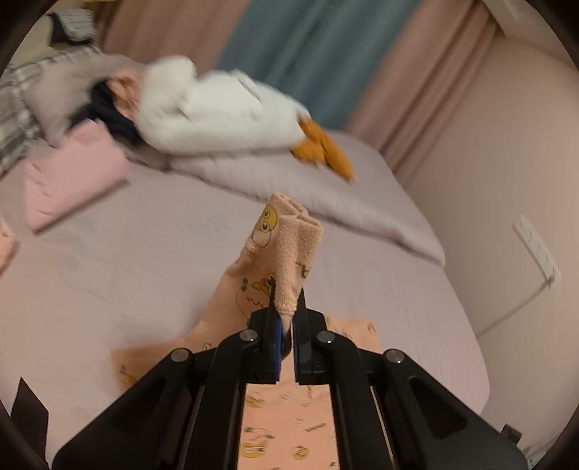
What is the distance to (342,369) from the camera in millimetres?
60

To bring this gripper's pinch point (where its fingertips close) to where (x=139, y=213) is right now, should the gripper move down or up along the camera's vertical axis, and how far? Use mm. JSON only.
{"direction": "up", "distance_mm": 83}

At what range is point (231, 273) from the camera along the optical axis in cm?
15.6

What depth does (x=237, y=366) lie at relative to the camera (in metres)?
0.061

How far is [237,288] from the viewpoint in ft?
0.502

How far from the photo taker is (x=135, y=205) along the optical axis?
37.0 cm

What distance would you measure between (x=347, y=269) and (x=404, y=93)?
4.057 ft

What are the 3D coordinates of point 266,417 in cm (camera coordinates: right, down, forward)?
(-3.0, 24.0, 22.4)

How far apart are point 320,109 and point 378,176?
500 millimetres

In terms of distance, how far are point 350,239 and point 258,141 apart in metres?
0.372

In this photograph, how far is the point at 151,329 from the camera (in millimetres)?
245

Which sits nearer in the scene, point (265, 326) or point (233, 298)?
point (265, 326)

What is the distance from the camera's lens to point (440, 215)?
1.286m

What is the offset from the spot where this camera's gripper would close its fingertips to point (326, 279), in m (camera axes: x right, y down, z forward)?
(0.081, 0.056, 0.344)

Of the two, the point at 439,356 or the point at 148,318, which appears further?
the point at 439,356

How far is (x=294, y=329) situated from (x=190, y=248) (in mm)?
336

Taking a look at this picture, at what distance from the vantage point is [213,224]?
43.7 centimetres

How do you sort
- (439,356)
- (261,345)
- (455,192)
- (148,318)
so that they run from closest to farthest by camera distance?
(261,345), (148,318), (439,356), (455,192)

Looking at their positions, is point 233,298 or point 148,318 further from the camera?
point 148,318

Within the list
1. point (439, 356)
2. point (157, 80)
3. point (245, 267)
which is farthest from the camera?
point (439, 356)

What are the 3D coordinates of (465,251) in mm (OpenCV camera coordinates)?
(1119, 84, 1093)

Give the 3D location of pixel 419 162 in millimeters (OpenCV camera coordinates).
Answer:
(975, -566, 1401)

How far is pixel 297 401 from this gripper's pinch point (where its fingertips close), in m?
0.239

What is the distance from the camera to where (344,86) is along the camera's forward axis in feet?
3.284

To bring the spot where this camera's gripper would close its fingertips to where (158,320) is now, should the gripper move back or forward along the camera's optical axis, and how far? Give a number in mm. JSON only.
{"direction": "forward", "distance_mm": 128}

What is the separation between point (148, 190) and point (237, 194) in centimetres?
22.0

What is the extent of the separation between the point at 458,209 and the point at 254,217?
1.372 metres
